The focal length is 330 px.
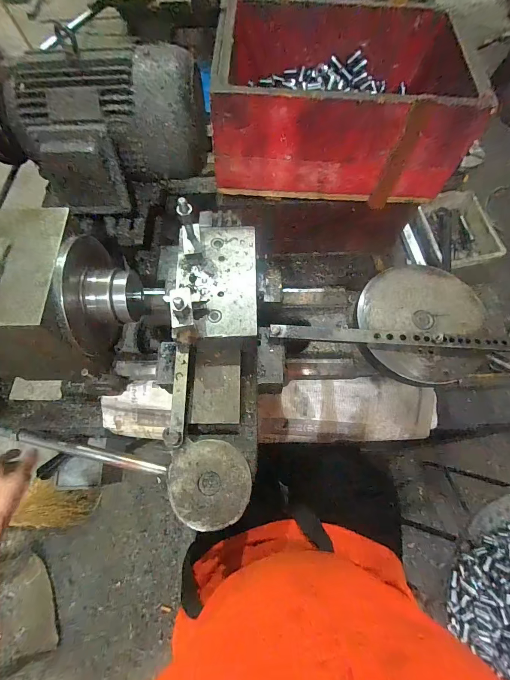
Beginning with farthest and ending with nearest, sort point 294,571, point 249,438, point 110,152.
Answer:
point 110,152 → point 249,438 → point 294,571

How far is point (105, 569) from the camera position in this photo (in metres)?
1.111

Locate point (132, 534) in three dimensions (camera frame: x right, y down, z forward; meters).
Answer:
(-0.437, 0.692, 1.150)

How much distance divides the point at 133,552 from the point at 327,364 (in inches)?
43.00

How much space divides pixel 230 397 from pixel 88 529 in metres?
1.065

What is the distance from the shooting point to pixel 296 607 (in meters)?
0.280

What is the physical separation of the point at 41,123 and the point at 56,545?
1264mm

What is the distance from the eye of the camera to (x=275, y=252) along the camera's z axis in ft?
2.267

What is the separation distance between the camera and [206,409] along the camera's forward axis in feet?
1.434

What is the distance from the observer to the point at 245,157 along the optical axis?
19.19 inches

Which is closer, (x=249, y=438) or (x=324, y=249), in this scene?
(x=249, y=438)

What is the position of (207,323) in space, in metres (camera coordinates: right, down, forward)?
(-0.063, -0.021, 0.441)

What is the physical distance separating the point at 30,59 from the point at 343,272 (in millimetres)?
642

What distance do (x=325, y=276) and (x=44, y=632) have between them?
55.53 inches

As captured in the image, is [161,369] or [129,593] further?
[129,593]

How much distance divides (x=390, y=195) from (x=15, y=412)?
0.765m

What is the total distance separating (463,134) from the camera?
0.450 m

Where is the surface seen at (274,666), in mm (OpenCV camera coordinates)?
(13, 217, 215)

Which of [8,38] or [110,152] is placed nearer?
[110,152]

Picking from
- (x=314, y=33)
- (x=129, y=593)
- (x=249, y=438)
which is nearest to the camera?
(x=249, y=438)

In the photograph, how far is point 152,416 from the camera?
584 millimetres

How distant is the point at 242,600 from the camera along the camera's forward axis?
1.065 ft

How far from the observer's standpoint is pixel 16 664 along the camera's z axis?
99.6cm
